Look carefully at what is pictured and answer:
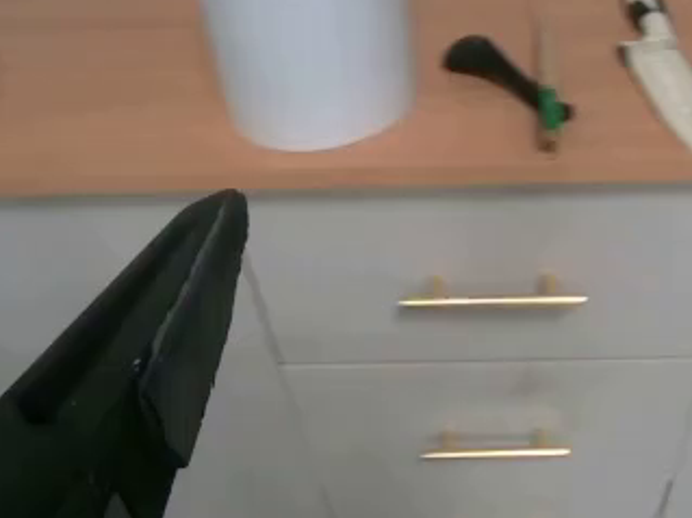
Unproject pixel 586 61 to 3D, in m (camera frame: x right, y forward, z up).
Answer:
(0.202, 0.563, 0.167)

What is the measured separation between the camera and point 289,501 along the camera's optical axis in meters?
0.91

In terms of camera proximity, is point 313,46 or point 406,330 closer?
point 313,46

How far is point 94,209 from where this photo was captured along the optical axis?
0.58 metres

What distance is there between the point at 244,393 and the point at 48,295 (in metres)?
0.20

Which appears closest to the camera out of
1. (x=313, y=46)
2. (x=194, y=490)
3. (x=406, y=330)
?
(x=313, y=46)

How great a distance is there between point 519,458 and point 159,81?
1.679 feet

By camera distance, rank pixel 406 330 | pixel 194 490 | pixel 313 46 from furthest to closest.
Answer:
1. pixel 194 490
2. pixel 406 330
3. pixel 313 46

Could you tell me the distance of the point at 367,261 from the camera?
22.86 inches

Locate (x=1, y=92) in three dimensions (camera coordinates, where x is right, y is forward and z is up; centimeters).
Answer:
(-28.9, 64.9, 14.4)

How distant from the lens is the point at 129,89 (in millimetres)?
622

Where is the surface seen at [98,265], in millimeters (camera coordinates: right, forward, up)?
(-199, 623, -4)

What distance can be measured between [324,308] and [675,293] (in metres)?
0.30

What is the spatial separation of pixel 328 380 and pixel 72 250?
10.06 inches

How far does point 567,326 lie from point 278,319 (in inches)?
10.08

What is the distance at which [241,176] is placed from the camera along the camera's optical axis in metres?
0.51

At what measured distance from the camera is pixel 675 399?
667mm

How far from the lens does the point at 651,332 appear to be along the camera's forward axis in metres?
0.60

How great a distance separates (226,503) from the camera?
3.086 ft

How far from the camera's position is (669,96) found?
0.50 meters

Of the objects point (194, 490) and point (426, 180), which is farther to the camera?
point (194, 490)

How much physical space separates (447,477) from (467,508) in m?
0.08

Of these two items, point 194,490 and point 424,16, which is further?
point 194,490
